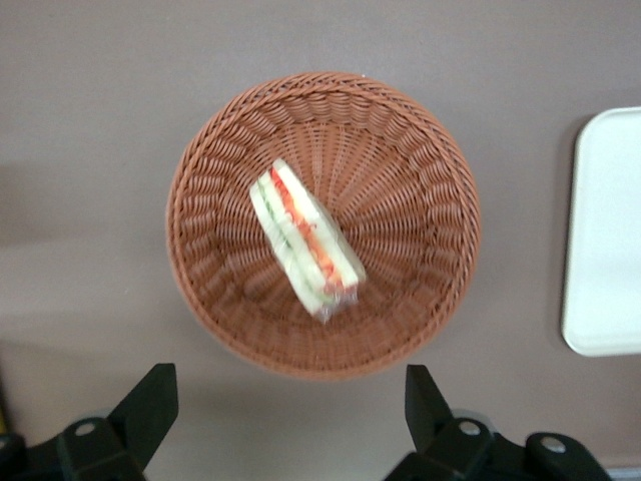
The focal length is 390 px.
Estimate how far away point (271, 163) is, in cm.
38.4
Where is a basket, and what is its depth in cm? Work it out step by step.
Pixel: (373, 154)
Endpoints: (167, 225), (479, 225)
Span in pixels = 479 - 167 = 312 px
Real span ≈ 28.7 cm
Depth = focal length × real span / span in pixels = 390 × 28.7 / 312 = 35.9 cm
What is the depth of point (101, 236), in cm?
42.1
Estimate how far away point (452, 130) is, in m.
0.391
